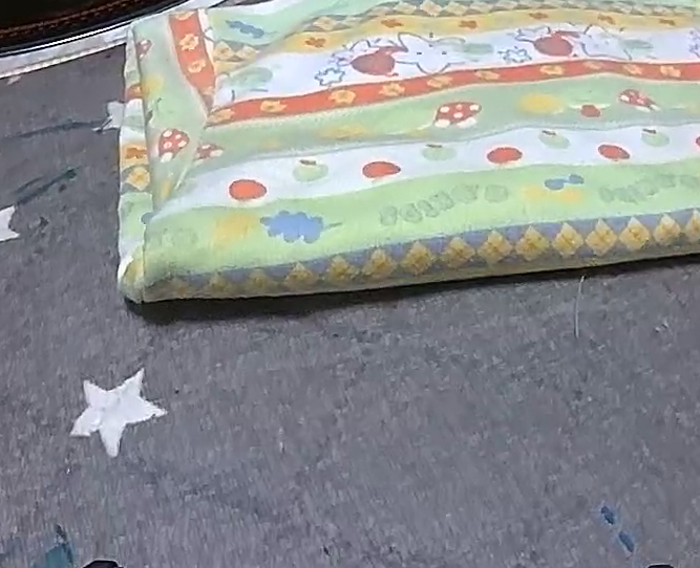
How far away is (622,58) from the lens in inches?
10.34

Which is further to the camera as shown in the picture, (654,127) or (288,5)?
(288,5)

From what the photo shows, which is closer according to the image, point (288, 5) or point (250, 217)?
point (250, 217)

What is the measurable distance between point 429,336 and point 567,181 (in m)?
0.057

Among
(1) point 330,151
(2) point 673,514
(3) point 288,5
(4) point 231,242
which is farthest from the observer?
(3) point 288,5

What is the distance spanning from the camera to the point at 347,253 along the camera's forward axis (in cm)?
19.1

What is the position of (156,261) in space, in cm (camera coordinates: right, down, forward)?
(-4.6, -0.6, 18.4)

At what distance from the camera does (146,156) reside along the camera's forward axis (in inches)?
9.47

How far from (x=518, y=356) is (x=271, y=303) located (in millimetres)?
66

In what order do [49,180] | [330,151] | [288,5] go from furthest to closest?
[288,5], [49,180], [330,151]

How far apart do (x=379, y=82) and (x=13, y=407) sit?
0.149 meters

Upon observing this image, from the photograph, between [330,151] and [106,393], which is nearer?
[106,393]

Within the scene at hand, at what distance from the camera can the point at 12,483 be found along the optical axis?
0.170 metres

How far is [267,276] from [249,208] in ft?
0.064

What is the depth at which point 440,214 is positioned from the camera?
0.642 feet

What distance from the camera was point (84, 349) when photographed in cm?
19.8

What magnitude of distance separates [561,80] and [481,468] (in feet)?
0.453

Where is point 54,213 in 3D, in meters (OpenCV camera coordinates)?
(-0.094, -0.024, 0.236)

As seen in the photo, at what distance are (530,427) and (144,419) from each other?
0.093 metres

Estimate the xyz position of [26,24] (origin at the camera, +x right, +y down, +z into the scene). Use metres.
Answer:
(-0.156, -0.129, 0.342)

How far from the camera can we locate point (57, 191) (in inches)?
9.58

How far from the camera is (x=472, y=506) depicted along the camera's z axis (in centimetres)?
16.6

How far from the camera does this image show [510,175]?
20.5 centimetres
